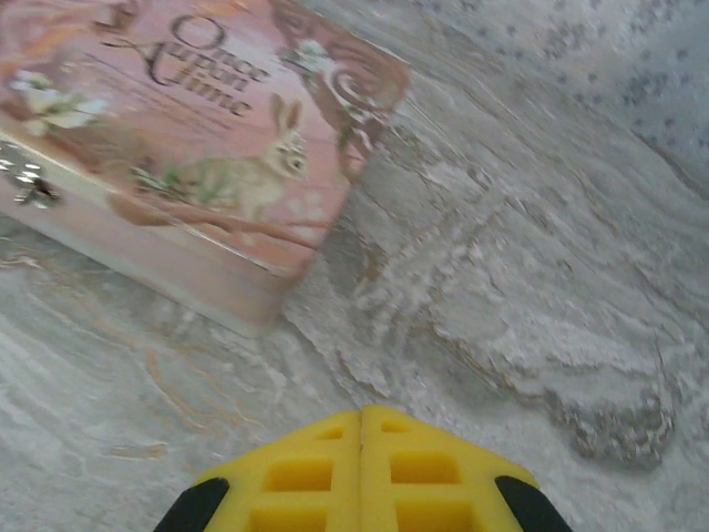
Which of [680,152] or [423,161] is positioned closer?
[423,161]

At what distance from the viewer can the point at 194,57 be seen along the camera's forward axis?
218mm

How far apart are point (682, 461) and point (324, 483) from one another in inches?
13.95

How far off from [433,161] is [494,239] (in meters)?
0.09

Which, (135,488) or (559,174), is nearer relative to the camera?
(135,488)

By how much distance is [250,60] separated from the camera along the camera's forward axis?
9.03 inches

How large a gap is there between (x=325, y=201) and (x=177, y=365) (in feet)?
0.38

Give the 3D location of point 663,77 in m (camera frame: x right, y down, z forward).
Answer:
(0.358, -0.221, 0.500)

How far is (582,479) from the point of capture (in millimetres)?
276

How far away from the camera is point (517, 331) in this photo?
31.4 cm

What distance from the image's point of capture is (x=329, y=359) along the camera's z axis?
0.26 meters

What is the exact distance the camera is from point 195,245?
176 mm

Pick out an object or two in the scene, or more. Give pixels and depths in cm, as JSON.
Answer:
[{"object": "small silvery fitting", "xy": [30, 188], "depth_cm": 18.1}]

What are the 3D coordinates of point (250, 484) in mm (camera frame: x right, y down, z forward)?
(-15, 32, 63)

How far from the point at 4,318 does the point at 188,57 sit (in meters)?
0.16

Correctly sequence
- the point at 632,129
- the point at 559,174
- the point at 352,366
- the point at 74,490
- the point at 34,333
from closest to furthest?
the point at 74,490
the point at 34,333
the point at 352,366
the point at 559,174
the point at 632,129

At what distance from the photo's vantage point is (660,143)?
559 mm

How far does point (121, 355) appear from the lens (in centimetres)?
21.9
